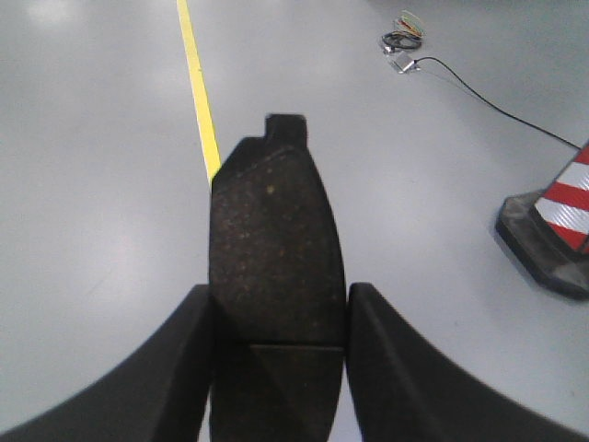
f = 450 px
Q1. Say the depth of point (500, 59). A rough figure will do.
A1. 2.2 meters

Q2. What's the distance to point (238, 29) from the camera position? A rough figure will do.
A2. 2.4 meters

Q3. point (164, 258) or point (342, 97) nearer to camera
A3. point (164, 258)

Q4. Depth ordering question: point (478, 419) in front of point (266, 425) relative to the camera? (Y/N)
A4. Y

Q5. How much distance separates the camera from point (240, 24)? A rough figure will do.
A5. 2.4 meters

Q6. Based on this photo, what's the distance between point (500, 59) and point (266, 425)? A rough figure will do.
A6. 2.4 meters

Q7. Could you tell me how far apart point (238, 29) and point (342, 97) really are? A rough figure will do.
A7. 0.8 meters

